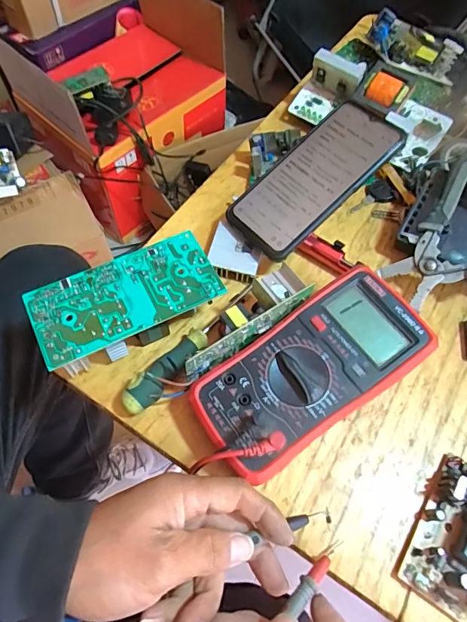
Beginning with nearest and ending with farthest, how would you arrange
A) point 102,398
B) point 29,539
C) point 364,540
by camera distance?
point 29,539, point 364,540, point 102,398

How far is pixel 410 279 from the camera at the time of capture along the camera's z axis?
40.6cm

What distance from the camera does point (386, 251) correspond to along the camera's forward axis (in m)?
0.425

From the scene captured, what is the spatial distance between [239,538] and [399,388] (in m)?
0.180

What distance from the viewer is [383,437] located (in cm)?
34.1

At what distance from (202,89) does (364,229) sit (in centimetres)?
69.3

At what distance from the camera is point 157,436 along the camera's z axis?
0.334 meters

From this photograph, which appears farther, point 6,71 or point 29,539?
point 6,71

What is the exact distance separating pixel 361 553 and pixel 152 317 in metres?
0.229

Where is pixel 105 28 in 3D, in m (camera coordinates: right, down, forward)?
(-0.300, -0.659, 0.993)

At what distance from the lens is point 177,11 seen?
0.945m

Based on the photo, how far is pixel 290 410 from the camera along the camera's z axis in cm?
30.5

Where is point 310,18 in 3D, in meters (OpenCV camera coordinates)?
(0.189, -0.717, 1.042)

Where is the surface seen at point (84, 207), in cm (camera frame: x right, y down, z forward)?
(-25.0, -17.4, 71.4)

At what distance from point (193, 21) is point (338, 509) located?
1014 millimetres

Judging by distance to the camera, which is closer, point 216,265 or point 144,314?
point 144,314

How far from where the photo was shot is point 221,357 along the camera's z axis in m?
0.331

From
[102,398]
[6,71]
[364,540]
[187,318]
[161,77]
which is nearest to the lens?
[364,540]

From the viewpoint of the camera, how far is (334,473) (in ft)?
1.071

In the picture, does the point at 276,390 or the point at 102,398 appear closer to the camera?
the point at 276,390

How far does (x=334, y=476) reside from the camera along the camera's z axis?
1.067 ft

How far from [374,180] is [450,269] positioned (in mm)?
139

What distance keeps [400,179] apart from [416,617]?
38.9 cm
